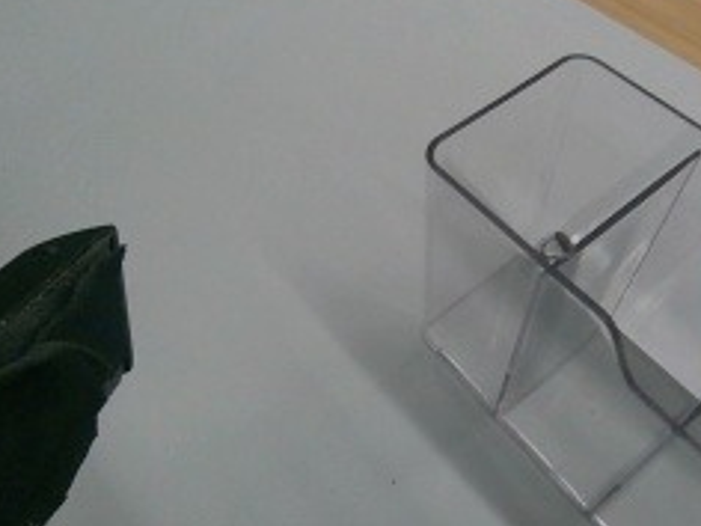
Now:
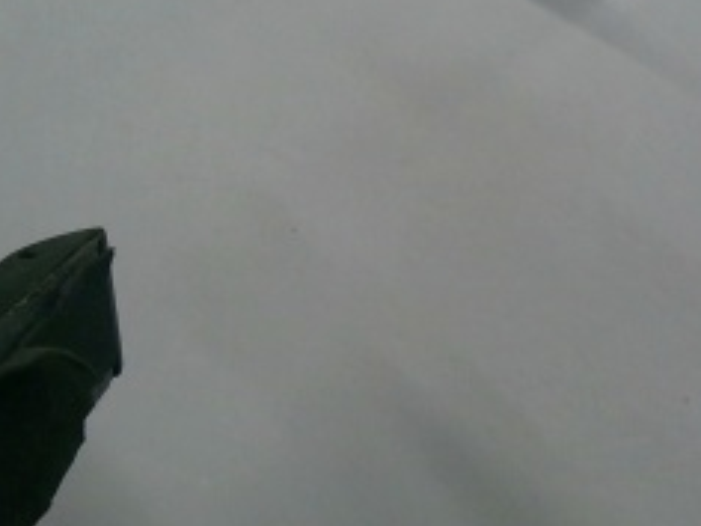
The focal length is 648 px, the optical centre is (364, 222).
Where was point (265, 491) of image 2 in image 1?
out of view
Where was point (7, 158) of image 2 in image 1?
out of view
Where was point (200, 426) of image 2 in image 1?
out of view
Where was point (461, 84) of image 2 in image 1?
out of view
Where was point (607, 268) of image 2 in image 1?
out of view
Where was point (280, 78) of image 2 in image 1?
out of view
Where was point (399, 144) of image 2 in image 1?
out of view
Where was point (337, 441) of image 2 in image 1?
out of view
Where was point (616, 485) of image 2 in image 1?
out of view
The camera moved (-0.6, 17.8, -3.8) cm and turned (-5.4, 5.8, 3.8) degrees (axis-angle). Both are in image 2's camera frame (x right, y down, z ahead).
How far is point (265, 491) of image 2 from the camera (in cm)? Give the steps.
In image 1: out of view, so can't triangulate
Depth by eye: about 15.8 cm
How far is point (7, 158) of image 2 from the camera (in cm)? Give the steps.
In image 1: out of view, so can't triangulate
Depth by eye: about 20.8 cm
